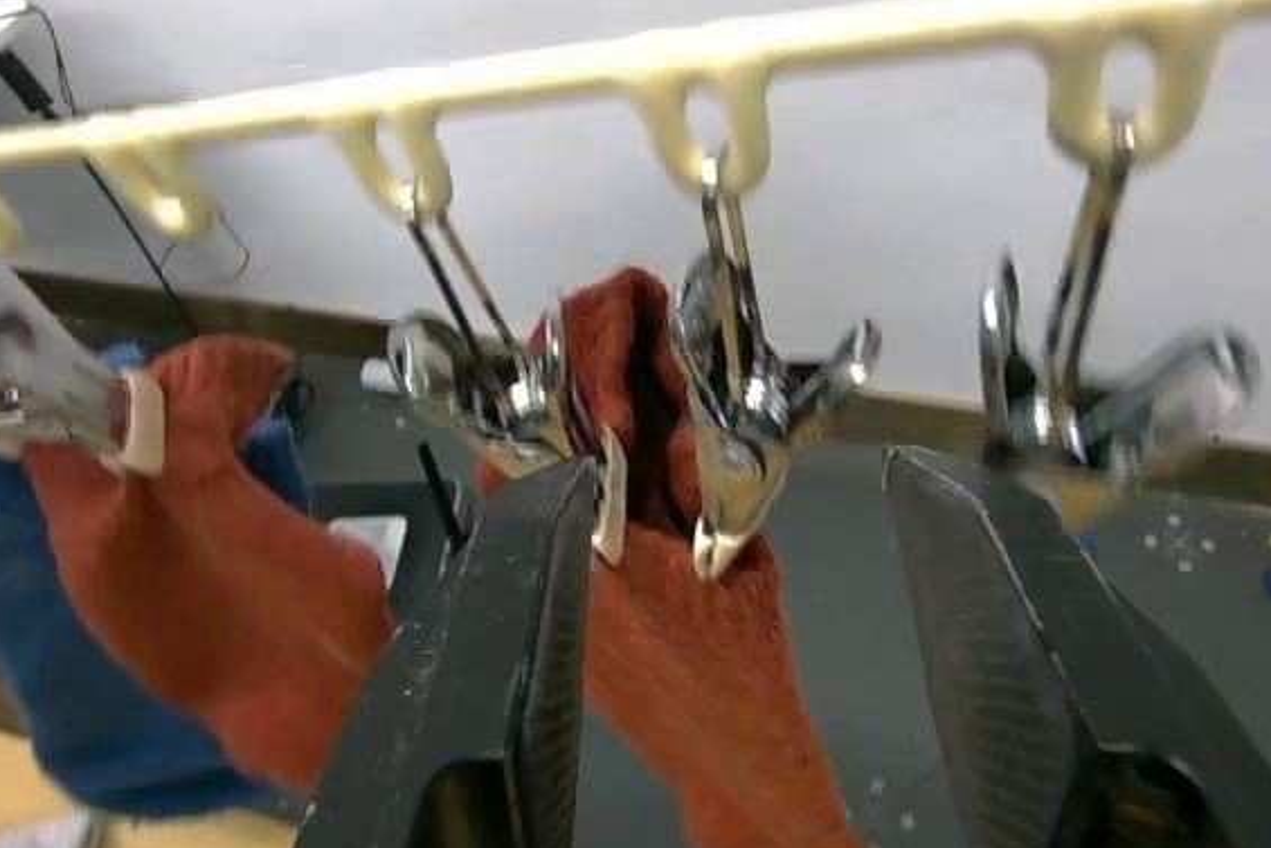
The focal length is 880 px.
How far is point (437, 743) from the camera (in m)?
0.060
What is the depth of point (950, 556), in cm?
8.5
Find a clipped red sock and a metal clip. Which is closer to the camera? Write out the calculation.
Clipped red sock: at (248, 615), depth ≈ 21.0 cm
Metal clip: at (752, 426), depth ≈ 12.5 cm
Compare the depths: 12.5 < 21.0
Answer: metal clip
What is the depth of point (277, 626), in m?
0.210
